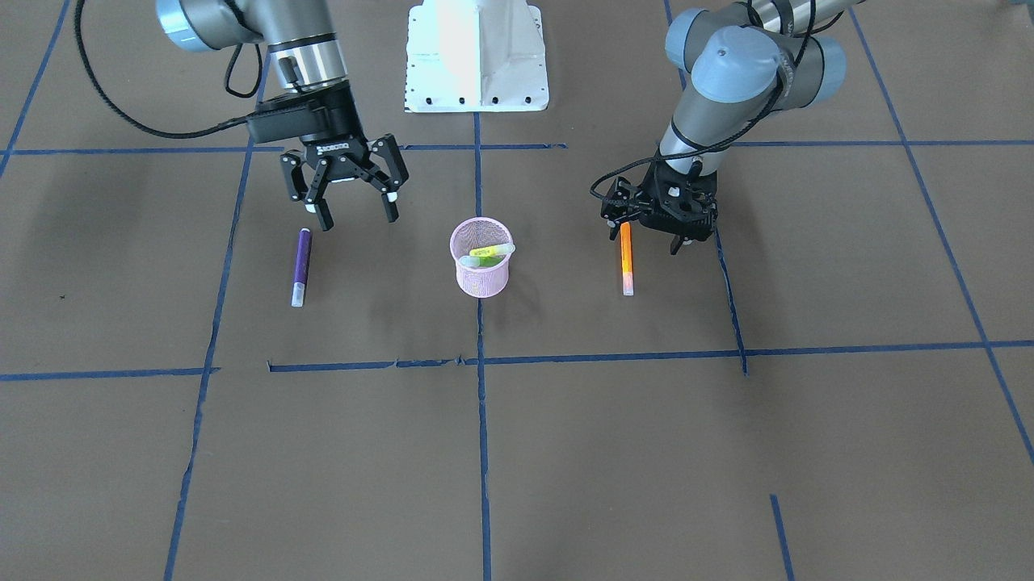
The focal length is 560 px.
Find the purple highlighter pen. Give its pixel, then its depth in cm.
(303, 257), 88.2 cm
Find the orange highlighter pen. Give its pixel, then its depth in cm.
(625, 227), 93.0 cm
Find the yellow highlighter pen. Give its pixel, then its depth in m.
(489, 251), 0.834 m
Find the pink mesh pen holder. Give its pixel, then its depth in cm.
(471, 234), 85.9 cm
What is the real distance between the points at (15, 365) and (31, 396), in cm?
5.7
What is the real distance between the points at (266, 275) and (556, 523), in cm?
57.5
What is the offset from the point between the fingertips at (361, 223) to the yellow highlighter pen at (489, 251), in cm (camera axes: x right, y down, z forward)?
15.9, 2.6, 11.6
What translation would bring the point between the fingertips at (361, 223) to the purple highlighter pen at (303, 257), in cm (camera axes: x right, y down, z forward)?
-13.8, 3.1, 16.4
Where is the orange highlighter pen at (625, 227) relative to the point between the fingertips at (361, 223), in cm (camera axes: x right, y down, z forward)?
38.0, -2.0, 21.2
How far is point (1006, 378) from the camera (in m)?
0.857
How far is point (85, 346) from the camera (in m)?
0.818
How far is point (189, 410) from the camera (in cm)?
78.5
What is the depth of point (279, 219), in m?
0.919
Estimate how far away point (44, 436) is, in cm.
76.6
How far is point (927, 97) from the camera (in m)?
1.087
